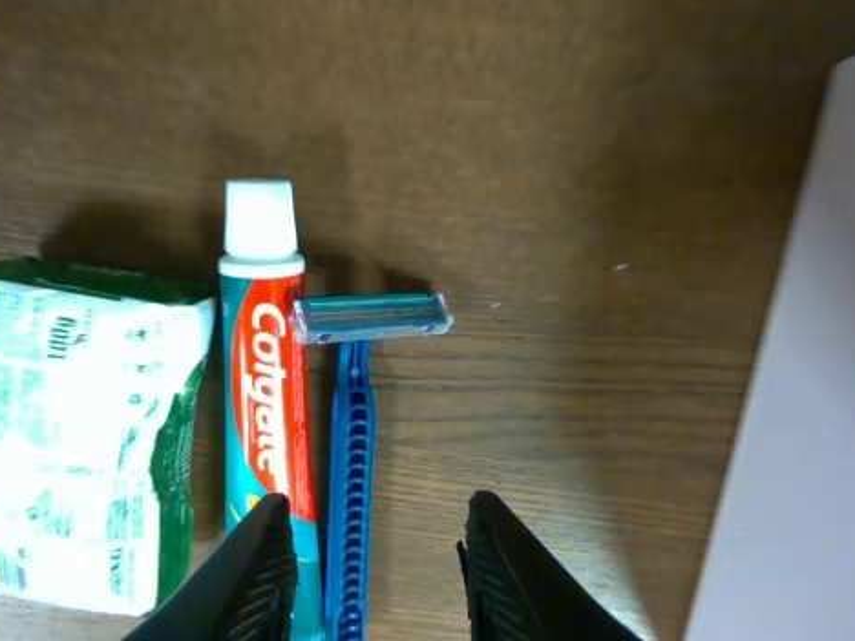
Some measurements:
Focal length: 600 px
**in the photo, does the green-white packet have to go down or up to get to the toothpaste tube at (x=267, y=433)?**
down

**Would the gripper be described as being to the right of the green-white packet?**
yes

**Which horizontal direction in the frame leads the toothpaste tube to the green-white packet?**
left

